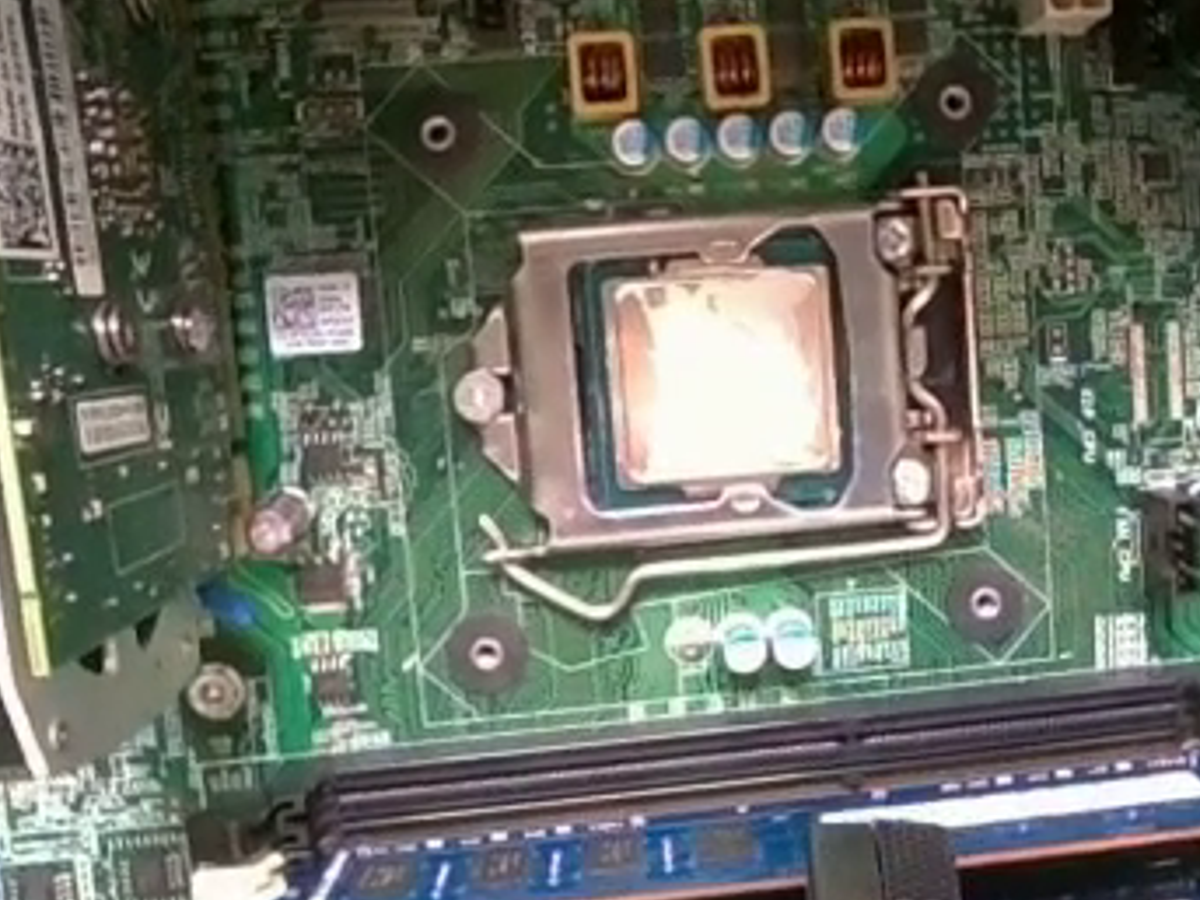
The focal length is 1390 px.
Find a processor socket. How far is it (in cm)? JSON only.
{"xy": [739, 379], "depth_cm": 19.9}
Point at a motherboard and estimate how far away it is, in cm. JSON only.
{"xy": [474, 187], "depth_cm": 19.8}
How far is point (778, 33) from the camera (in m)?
0.20
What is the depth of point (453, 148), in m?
0.20
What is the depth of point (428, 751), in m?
0.20
